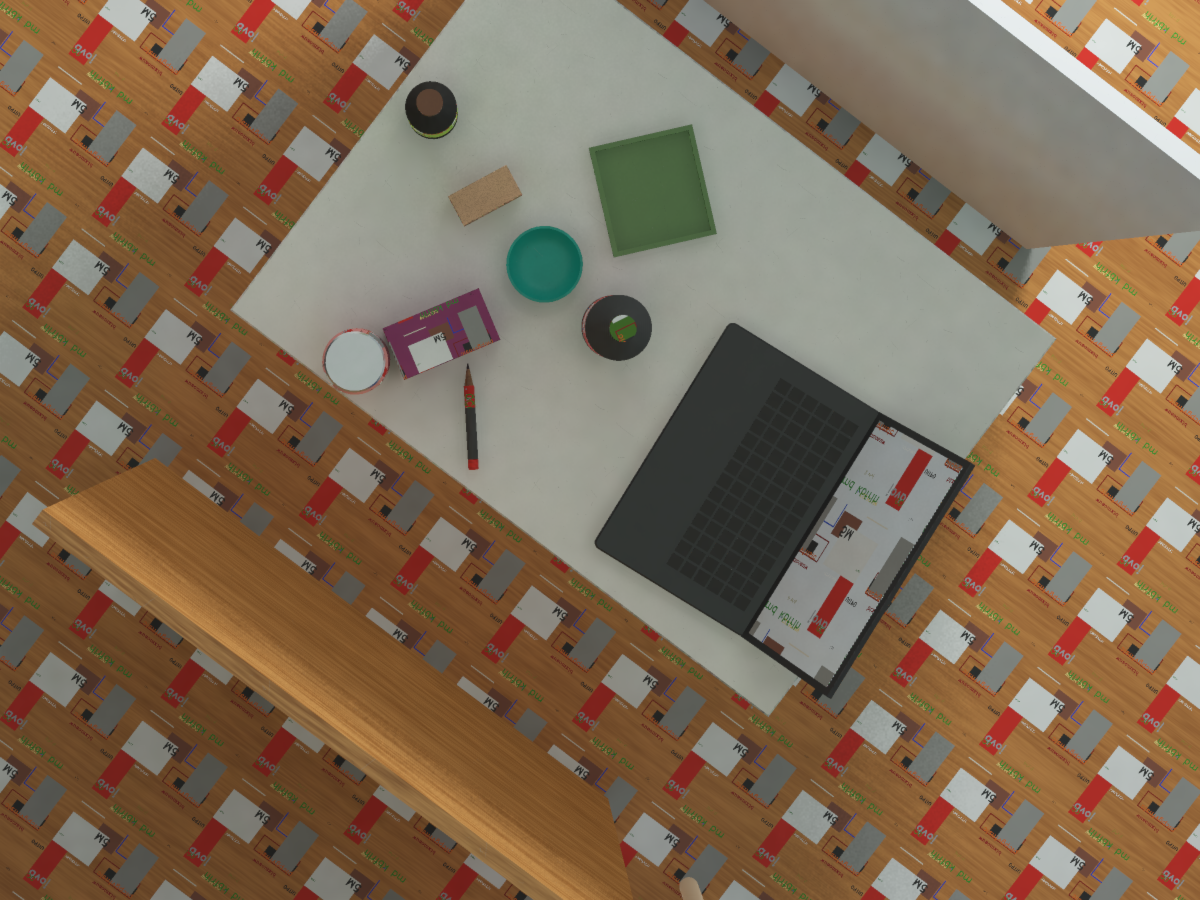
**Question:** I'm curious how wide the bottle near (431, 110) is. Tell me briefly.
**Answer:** Around 0.2 ft, I'd say.

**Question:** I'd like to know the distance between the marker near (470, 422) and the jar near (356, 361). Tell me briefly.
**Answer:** Roughly 0.6 ft.

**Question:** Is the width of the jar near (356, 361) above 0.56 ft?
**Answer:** No.

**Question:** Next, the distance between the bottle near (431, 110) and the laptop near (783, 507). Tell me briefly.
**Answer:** It's about 2.2 ft.

